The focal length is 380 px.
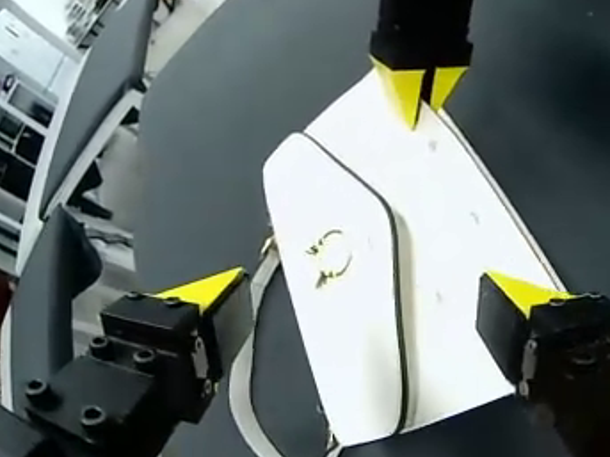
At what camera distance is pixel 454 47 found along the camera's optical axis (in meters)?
0.164

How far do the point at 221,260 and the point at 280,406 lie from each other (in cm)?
15.1

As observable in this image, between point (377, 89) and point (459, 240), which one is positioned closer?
point (459, 240)

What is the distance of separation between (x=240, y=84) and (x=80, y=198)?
3.810 ft

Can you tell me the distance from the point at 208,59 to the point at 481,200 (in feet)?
1.730

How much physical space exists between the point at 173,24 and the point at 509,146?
435.4 centimetres

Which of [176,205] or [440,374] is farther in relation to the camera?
[176,205]

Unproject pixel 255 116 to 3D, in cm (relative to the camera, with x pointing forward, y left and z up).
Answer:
(39.9, 5.7, 12.1)

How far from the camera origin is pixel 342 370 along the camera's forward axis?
0.180 m

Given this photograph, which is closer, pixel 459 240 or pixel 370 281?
pixel 459 240

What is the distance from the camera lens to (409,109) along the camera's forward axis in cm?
18.6

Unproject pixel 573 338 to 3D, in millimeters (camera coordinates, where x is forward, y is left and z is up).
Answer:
(64, -56, -28)

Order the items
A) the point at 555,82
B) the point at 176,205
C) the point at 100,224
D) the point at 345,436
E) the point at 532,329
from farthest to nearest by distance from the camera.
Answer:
the point at 100,224 > the point at 176,205 > the point at 555,82 > the point at 345,436 > the point at 532,329

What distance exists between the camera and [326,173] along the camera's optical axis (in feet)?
0.716

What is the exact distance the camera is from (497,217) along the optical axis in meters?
0.150

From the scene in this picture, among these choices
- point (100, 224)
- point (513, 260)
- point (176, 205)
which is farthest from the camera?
point (100, 224)

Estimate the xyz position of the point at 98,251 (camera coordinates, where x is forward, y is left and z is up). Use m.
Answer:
(1.099, 0.671, -0.108)

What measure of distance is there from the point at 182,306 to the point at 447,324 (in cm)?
11.0

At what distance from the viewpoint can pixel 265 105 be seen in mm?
394

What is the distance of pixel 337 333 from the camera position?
0.187 meters

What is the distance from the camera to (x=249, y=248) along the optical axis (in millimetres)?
338

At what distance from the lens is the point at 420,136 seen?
18.9 centimetres

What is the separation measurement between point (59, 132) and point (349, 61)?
172.7 cm
